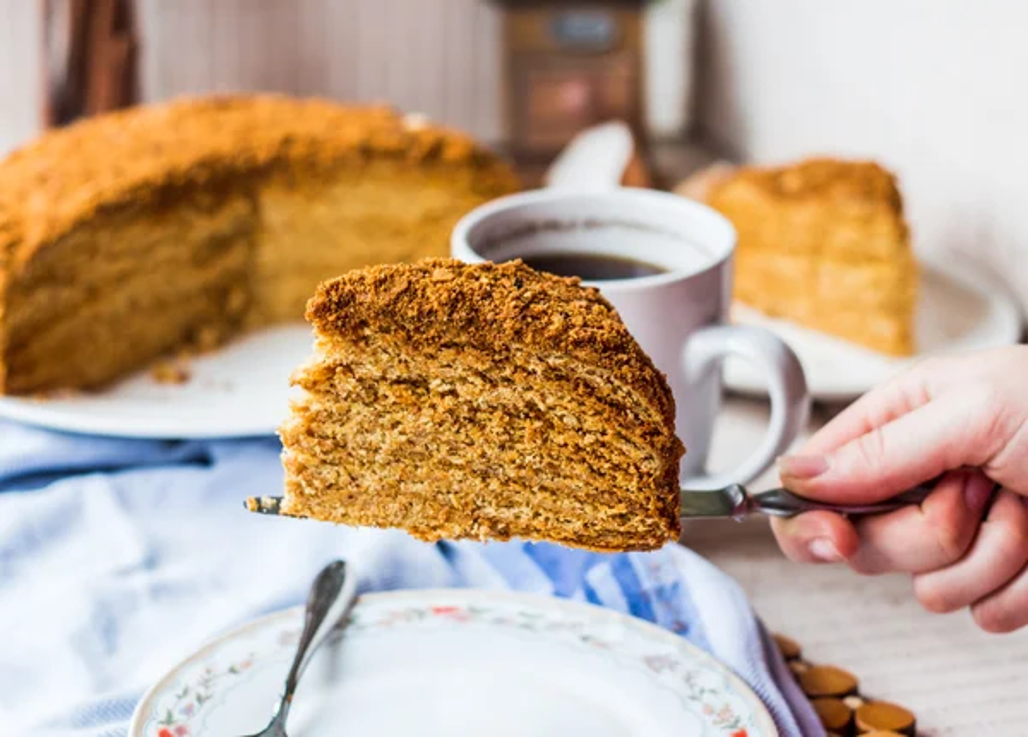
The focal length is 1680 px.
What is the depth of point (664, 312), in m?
0.53
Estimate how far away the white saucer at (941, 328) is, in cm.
67.6
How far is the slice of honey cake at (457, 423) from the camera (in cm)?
41.0
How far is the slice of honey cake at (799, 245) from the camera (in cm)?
70.0
